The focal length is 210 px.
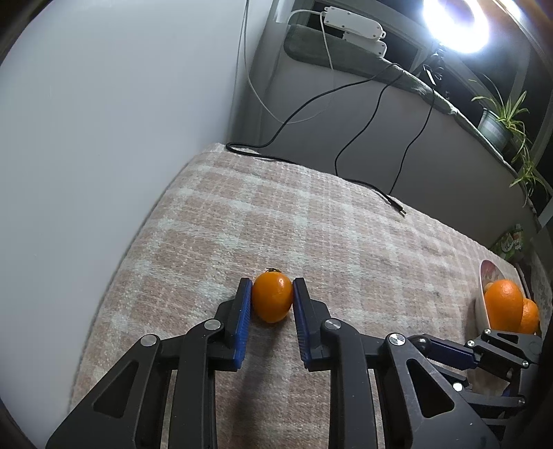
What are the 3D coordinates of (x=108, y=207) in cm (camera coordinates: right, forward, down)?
(-10.0, 10.1, -1.4)

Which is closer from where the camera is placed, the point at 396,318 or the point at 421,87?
the point at 396,318

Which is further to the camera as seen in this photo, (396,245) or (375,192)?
(375,192)

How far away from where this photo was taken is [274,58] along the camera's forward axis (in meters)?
0.330

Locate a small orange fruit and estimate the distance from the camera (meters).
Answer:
(272, 296), 0.108 meters

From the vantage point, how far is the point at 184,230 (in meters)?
0.144

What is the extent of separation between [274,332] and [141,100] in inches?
6.50

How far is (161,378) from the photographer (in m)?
0.056

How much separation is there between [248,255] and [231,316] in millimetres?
61

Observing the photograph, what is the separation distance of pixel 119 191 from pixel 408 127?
54.7cm

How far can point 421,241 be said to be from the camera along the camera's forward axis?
0.209 metres

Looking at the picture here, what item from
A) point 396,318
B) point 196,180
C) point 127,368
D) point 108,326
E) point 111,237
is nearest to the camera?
point 127,368

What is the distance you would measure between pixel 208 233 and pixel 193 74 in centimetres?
14.7

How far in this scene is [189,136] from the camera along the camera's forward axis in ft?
0.641

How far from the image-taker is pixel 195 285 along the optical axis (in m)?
0.120

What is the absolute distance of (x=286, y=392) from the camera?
90mm

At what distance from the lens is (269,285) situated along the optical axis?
0.364 ft

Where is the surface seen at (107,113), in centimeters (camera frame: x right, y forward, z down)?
(-8.6, 7.3, -6.1)
